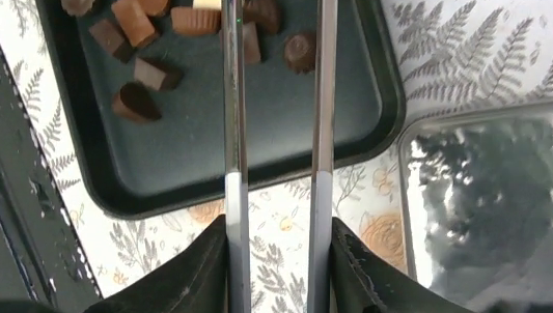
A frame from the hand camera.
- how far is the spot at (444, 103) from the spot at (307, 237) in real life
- 13.5 centimeters
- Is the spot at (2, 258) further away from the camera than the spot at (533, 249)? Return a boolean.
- True
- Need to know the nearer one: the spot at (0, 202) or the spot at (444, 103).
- The spot at (444, 103)
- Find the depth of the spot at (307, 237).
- 32.9 centimeters
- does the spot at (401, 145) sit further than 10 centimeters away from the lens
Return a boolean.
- True
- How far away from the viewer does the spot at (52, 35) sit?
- 34.1 centimeters
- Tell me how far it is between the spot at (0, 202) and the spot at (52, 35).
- 15.3 centimeters
